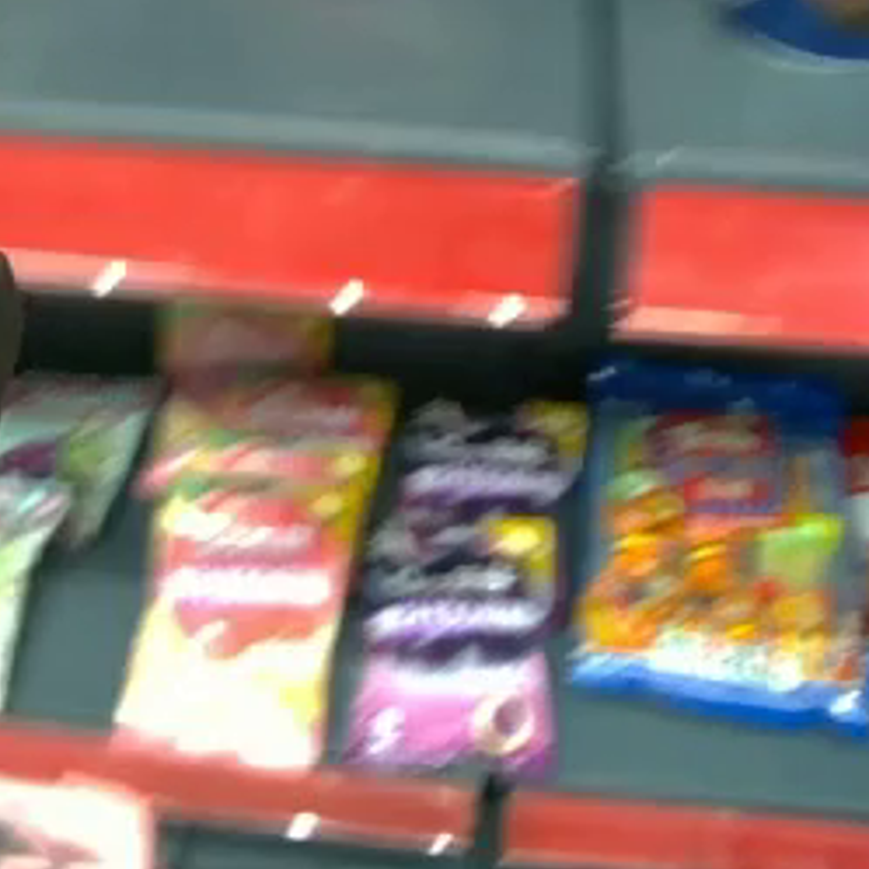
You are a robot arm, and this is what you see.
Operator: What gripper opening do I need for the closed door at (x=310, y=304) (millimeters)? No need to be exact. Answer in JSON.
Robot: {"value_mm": null}
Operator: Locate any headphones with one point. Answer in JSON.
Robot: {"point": null}
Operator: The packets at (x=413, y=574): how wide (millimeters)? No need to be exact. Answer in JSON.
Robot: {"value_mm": 117}
